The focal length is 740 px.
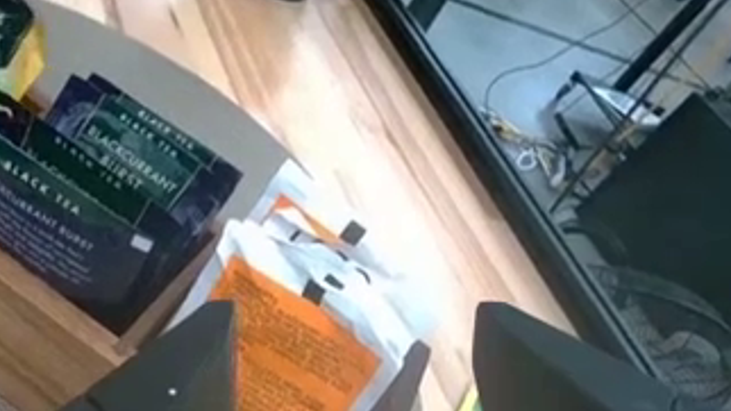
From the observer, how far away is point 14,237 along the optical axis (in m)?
0.203

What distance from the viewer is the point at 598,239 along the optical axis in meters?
2.413

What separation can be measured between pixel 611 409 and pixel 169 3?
43.5cm

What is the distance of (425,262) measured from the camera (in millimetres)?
412

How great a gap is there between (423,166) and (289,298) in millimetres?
279

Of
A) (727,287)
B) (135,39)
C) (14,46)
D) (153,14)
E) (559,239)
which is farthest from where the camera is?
(727,287)

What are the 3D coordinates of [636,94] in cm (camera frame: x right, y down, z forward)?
(119.0, -49.2, 338.6)

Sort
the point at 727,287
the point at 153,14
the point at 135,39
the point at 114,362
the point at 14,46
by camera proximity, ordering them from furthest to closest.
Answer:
the point at 727,287 → the point at 153,14 → the point at 135,39 → the point at 14,46 → the point at 114,362

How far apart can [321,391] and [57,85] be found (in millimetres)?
214

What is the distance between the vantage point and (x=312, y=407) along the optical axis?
0.225 m

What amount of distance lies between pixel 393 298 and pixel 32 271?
0.112 m

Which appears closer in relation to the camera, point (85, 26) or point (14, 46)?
point (14, 46)

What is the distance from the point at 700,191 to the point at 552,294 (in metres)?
1.927

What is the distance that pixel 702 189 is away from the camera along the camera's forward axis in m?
2.192

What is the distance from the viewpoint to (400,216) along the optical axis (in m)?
0.432

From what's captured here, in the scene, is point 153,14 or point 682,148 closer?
point 153,14

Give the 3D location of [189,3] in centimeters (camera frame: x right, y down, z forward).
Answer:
(-11.5, -13.1, 47.1)

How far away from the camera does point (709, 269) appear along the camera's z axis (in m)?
2.177

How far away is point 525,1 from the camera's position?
13.161 feet

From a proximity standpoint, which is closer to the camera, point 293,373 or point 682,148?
point 293,373

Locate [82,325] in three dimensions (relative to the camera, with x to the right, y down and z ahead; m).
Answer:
(-0.084, 0.036, 0.211)

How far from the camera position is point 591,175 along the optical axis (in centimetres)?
267.9

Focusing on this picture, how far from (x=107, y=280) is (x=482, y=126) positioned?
0.370 meters
